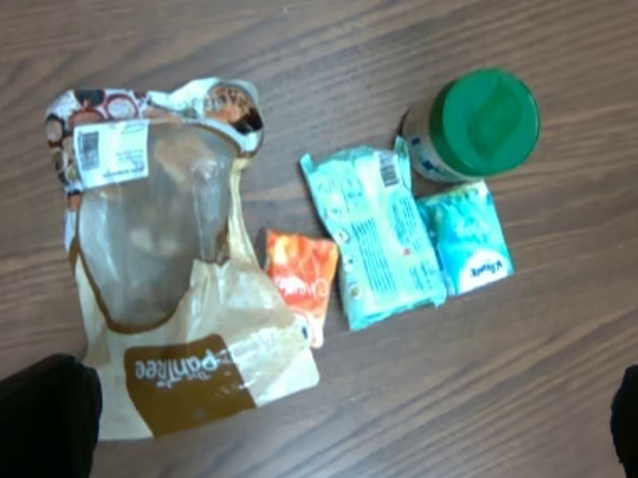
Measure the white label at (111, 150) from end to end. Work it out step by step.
Real size: about 3.9 cm
Opposite edges: (109, 122), (115, 184)
Size in the image = sqrt((115 - 109)^2 + (184 - 122)^2) = 62 px
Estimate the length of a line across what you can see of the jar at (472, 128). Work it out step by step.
Real size: about 6.1 cm
Opposite edges: (456, 81), (488, 176)
Size in the image = sqrt((488 - 456)^2 + (176 - 81)^2) = 100 px
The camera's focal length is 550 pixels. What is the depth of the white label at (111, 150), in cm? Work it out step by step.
Depth = focal length * real size / size in the image = 550 * 3.9 / 62 = 34.6 cm
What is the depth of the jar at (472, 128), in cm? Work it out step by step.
Depth = focal length * real size / size in the image = 550 * 6.1 / 100 = 33.5 cm
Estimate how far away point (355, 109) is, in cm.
40.3
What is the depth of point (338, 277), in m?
0.39
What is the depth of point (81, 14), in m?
0.37
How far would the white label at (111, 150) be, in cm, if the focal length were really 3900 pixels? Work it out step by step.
Depth = focal length * real size / size in the image = 3900 * 3.9 / 62 = 245.3 cm
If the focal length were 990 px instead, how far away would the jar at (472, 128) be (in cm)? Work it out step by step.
Depth = focal length * real size / size in the image = 990 * 6.1 / 100 = 60.4 cm
